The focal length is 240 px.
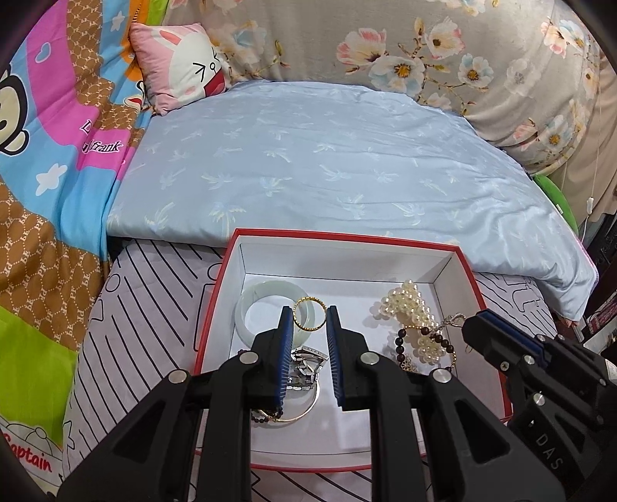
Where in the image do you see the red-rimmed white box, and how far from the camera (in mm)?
(216,294), 162 mm

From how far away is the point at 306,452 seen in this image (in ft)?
0.448

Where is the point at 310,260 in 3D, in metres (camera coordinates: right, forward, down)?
(0.002, 0.232, 0.009)

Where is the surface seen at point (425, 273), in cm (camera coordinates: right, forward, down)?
(13.2, 24.6, 2.6)

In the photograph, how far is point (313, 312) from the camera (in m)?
0.209

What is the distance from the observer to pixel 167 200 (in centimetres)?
26.2

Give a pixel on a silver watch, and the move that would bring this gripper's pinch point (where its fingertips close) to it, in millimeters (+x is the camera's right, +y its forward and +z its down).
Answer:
(307, 365), offset (-1, 49, 60)

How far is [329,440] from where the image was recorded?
0.146m

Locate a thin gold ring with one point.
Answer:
(309,314)

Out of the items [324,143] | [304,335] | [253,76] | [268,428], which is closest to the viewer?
[268,428]

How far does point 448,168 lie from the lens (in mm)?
429

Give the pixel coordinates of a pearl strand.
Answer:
(413, 305)

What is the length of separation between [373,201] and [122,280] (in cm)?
33.5

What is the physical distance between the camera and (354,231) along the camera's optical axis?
0.262m

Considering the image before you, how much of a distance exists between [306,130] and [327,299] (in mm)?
362

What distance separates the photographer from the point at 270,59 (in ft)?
2.223

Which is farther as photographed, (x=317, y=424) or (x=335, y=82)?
(x=335, y=82)

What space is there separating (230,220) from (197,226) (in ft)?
0.124

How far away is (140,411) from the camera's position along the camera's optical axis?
4.6cm

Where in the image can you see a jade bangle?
(243, 307)

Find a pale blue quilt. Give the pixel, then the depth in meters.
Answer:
(328, 162), 0.357 meters

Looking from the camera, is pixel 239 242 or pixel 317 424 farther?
pixel 239 242

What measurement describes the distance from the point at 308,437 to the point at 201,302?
0.162 meters
